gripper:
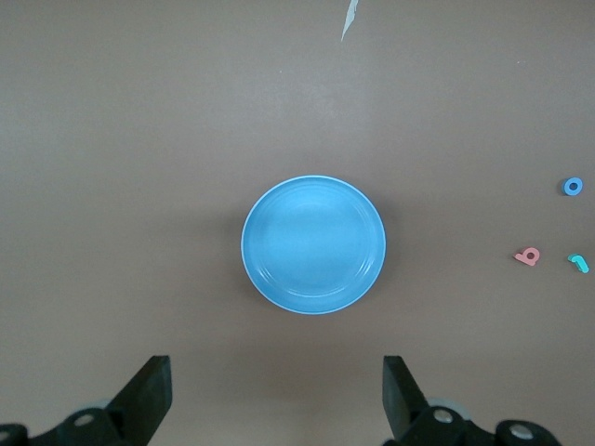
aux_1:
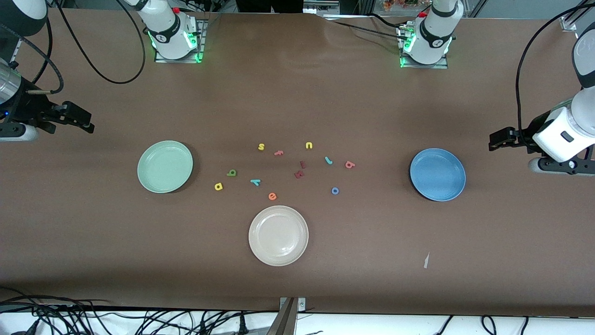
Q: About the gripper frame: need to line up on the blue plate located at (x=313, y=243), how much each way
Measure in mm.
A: right 29 millimeters, up 8 millimeters
